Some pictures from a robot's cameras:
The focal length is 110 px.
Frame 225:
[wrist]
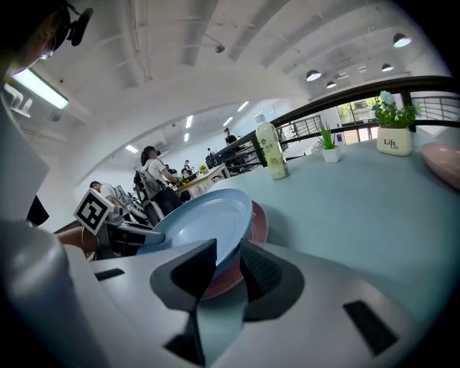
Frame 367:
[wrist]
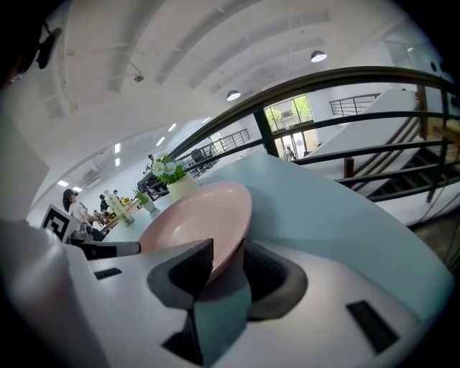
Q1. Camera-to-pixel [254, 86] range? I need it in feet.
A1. 13.7 ft

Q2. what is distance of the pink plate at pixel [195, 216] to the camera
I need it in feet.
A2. 0.7 ft

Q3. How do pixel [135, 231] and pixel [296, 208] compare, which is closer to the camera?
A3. Pixel [296, 208]

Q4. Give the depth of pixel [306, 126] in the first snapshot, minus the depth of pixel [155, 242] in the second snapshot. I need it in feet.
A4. 13.6 ft

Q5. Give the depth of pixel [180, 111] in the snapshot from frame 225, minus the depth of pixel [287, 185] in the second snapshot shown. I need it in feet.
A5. 6.1 ft

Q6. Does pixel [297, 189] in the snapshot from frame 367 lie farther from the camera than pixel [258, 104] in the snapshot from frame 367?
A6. No

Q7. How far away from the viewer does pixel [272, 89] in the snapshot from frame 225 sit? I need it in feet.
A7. 10.2 ft

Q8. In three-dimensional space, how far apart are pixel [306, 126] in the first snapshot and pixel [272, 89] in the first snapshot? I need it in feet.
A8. 8.5 ft

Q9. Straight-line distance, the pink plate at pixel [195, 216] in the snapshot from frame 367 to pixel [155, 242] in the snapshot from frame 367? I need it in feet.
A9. 0.3 ft

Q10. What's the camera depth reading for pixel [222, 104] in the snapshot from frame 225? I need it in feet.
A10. 8.1 ft

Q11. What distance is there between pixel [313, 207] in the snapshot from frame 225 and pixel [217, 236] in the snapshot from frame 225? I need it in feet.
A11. 0.6 ft

